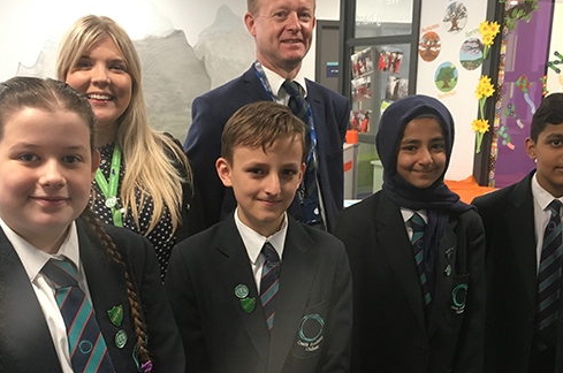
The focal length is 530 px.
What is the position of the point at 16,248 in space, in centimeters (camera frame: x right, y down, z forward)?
(-49, 11, 96)

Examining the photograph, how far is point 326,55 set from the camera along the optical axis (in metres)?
7.42

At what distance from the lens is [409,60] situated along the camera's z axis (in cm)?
483

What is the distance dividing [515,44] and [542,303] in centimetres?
290

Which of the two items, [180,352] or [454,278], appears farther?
[454,278]

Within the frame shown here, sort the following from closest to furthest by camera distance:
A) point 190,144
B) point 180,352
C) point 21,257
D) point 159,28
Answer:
point 21,257, point 180,352, point 190,144, point 159,28

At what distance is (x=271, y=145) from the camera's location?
133cm

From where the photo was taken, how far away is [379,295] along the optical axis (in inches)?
60.9

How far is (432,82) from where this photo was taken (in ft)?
15.1

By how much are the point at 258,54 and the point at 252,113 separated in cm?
48

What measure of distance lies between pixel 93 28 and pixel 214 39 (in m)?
5.51

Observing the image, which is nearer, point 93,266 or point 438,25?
point 93,266

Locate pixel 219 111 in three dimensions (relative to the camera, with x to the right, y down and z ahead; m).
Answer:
(-0.20, -0.24, 1.69)

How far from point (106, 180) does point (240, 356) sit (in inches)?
23.3

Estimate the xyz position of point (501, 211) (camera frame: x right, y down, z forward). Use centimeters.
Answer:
(71, 8, 176)

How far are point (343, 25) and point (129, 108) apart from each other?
14.5ft

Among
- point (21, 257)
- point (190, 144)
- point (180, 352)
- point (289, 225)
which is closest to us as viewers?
point (21, 257)

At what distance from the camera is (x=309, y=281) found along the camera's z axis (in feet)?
4.36

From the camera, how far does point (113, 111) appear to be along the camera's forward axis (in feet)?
4.68

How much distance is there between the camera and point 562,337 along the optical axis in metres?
1.68

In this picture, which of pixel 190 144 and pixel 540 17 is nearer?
pixel 190 144

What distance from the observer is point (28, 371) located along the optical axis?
0.90m

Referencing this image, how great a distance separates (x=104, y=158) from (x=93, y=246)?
416 millimetres
